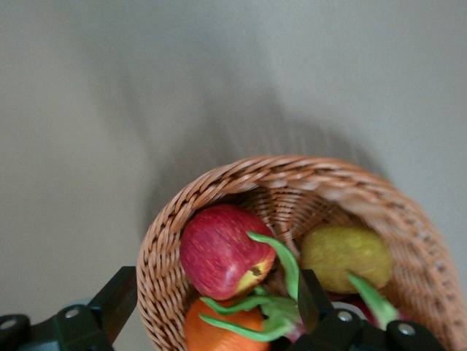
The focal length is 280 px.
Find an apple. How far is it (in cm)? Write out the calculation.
Position in the image: (224, 263)
Edge pixels: (189, 279), (262, 220)
Size in the image = sqrt((262 - 189)^2 + (279 - 220)^2) = 94 px
Actual size ≈ 7.0 cm
Distance = focal length * actual size / size in the image = 280 * 7.0 / 94 = 20.9 cm
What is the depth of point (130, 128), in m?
0.261
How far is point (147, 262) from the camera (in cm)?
22.6
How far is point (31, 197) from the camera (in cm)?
29.0
